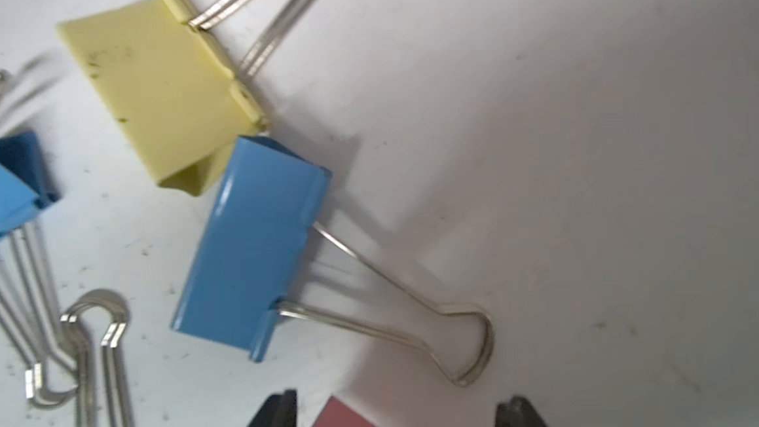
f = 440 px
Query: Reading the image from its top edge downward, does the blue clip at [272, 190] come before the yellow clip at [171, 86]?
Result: no
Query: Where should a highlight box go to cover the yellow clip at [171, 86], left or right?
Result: left
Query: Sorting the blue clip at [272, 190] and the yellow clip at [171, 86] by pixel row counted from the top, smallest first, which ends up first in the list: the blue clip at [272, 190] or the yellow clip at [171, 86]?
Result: the yellow clip
